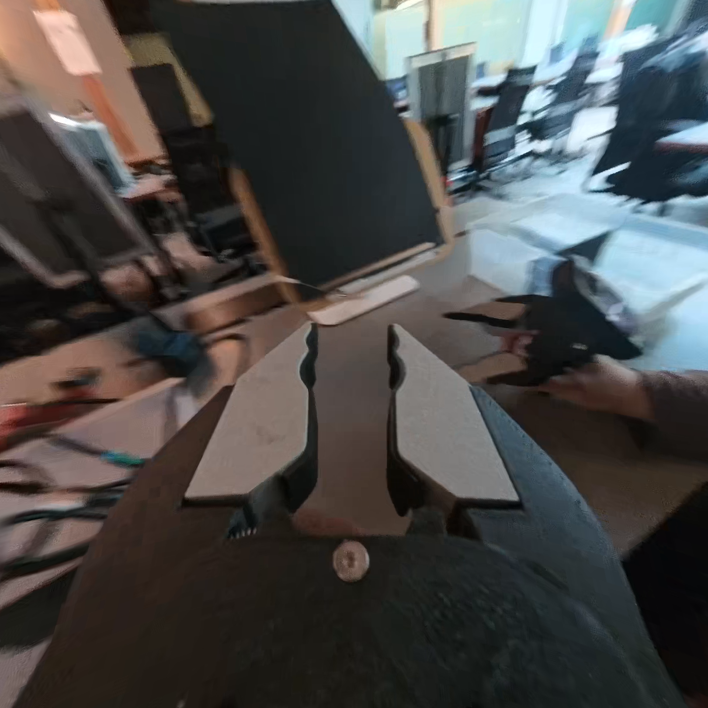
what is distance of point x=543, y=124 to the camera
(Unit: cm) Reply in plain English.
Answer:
The estimated depth of point x=543, y=124 from the camera is 304.4 cm.
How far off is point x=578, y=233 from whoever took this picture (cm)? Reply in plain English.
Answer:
In camera coordinates, point x=578, y=233 has a depth of 57.8 cm.
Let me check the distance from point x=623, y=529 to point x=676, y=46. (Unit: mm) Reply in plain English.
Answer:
The real-world distance between point x=623, y=529 and point x=676, y=46 is approximately 2532 mm.
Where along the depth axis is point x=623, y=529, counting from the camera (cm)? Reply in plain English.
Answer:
Point x=623, y=529 appears at a camera distance of 27.0 cm.
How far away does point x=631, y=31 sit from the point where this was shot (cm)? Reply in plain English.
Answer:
Point x=631, y=31 is at a depth of 425.5 cm.
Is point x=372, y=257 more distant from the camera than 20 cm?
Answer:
Yes
